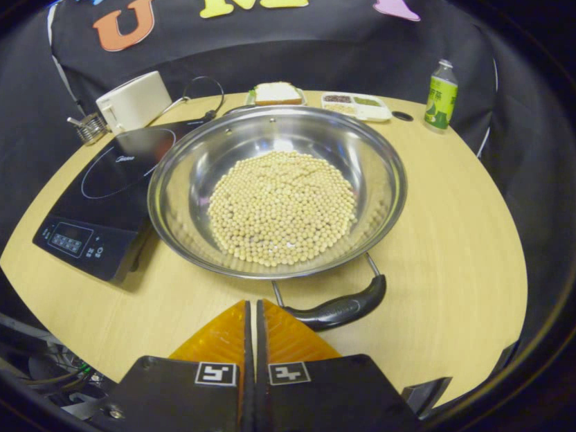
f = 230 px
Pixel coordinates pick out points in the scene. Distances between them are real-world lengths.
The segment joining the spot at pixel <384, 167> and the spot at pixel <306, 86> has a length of 24.2 inches.
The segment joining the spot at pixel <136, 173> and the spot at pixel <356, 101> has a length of 20.5 inches.
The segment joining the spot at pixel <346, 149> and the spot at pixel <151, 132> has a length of 14.4 inches.
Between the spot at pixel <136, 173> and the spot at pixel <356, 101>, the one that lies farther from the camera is the spot at pixel <356, 101>.
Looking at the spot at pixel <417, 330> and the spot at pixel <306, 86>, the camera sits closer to the spot at pixel <417, 330>.
